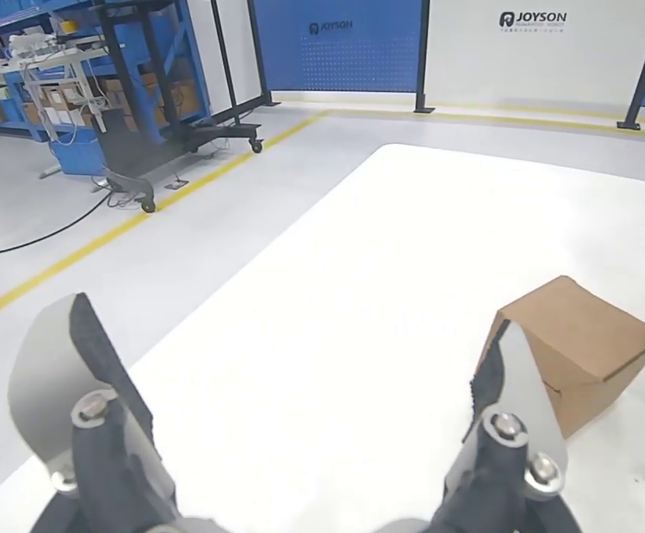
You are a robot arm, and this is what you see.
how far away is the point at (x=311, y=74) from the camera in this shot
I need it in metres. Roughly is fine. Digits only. 3.52
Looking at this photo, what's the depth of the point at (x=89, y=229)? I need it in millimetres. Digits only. 1955
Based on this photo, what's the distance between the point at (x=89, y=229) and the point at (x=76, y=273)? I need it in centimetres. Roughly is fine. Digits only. 44
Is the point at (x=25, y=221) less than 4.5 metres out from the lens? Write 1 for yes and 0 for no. 1
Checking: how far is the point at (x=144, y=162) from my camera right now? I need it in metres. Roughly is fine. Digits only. 2.33
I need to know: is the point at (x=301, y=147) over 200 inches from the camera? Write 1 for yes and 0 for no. 0
